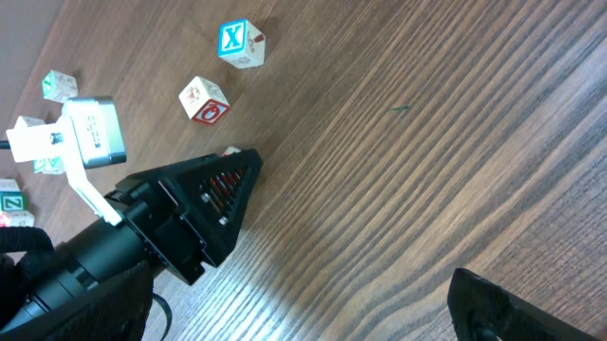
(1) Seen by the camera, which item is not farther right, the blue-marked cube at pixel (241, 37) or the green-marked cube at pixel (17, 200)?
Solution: the green-marked cube
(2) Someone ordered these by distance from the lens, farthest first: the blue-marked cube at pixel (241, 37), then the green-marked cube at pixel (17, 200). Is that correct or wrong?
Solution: wrong
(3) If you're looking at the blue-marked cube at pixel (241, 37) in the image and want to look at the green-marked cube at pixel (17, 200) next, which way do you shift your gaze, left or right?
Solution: left
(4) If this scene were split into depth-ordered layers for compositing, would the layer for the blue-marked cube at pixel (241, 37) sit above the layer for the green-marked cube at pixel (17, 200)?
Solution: yes
